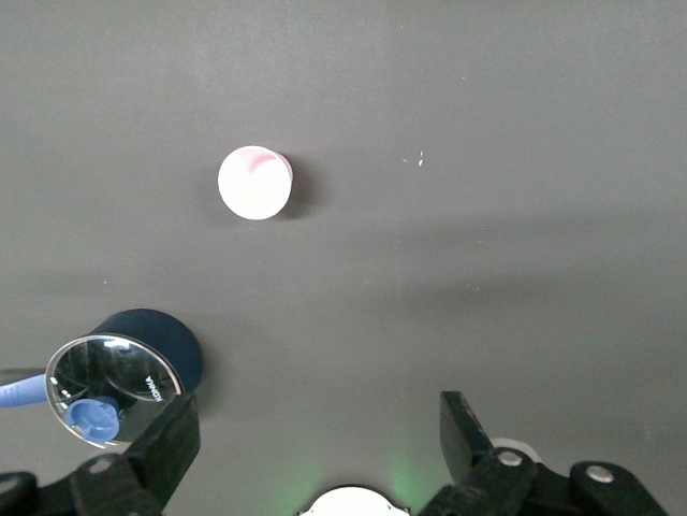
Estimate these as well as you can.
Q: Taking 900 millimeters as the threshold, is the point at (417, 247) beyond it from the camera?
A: no
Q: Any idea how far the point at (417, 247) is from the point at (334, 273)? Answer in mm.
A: about 112 millimeters
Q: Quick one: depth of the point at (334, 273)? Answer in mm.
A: about 547 millimeters
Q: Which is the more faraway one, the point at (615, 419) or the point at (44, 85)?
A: the point at (615, 419)
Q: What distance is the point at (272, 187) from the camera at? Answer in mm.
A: about 459 millimeters
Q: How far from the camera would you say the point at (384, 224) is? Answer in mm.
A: about 524 millimeters
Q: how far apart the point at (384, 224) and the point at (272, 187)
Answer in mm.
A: about 149 millimeters
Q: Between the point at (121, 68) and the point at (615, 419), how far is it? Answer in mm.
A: about 805 millimeters
